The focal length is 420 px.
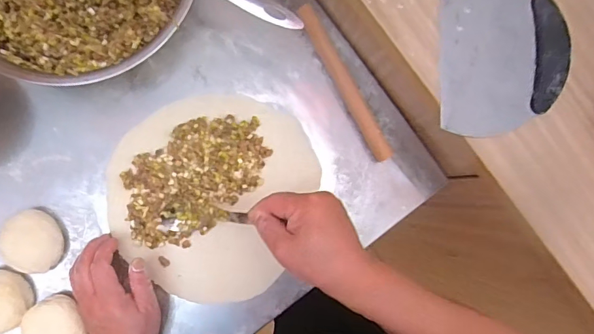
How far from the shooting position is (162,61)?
47.6cm

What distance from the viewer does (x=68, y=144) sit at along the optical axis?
454mm

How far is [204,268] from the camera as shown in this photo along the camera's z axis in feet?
1.542

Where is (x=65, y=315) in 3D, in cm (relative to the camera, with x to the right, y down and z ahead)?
(-24.6, 15.8, 41.9)

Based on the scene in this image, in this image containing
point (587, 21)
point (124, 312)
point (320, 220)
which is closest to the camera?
point (320, 220)

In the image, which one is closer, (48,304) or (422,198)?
(48,304)

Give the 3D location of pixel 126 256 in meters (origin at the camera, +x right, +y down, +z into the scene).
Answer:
(-0.193, 0.101, 0.455)

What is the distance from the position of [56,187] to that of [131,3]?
22.1cm

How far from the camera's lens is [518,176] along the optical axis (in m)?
0.442

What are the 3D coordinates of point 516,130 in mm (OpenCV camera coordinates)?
(212, -34, 440)

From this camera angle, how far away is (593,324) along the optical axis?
47.1cm

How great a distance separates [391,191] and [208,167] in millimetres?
218

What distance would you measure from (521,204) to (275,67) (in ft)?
0.973

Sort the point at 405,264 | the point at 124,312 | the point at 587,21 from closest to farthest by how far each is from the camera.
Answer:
the point at 124,312 → the point at 587,21 → the point at 405,264

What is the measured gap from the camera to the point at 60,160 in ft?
1.481

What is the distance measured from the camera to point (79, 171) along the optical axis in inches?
17.80

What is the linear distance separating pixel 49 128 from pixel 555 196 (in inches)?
21.15

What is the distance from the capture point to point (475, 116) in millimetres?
430

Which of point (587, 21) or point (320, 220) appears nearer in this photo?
point (320, 220)

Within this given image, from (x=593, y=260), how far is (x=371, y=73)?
0.988 ft

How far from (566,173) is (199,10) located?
1.376 feet

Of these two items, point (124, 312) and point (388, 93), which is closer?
point (124, 312)

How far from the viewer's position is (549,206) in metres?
0.447
